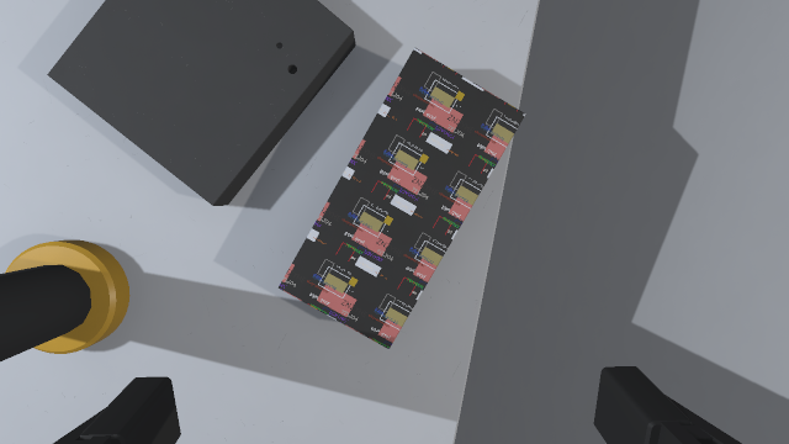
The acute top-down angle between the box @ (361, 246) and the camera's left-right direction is 60°.
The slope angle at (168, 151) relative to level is 0°.
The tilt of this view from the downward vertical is 3°.
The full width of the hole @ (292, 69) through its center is 0.7 cm.
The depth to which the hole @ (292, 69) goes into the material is 1.0 cm.
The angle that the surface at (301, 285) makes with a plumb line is 90°.
